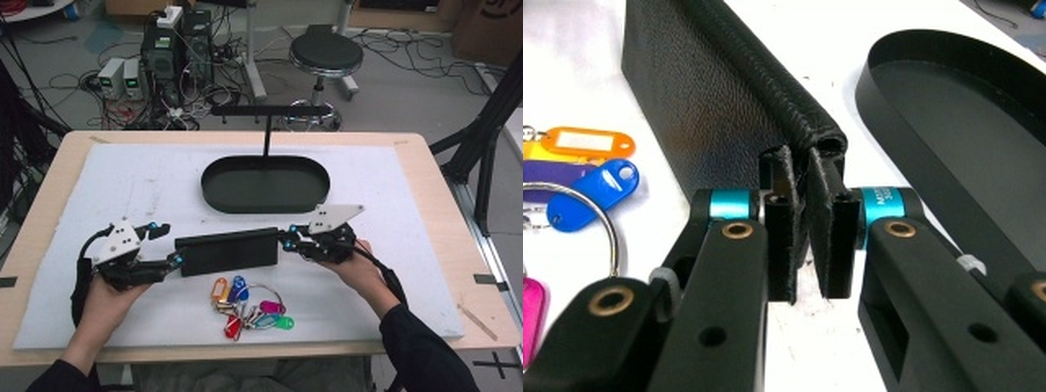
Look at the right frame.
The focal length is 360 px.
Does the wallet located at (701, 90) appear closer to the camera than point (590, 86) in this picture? yes
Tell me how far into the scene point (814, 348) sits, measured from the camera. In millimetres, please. 154 mm
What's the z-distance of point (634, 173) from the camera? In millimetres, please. 177 mm
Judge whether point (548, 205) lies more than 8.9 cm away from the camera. yes
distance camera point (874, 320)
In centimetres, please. 7.8 cm
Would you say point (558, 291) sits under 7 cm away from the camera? no
